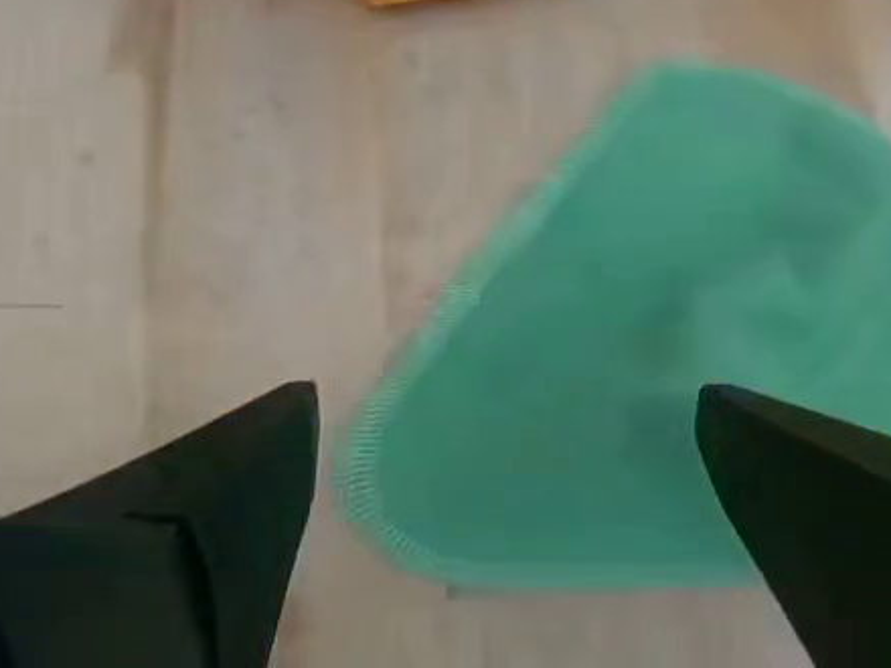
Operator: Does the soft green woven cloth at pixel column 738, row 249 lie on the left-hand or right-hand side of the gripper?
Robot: right
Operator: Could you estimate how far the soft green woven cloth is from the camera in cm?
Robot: 18.0
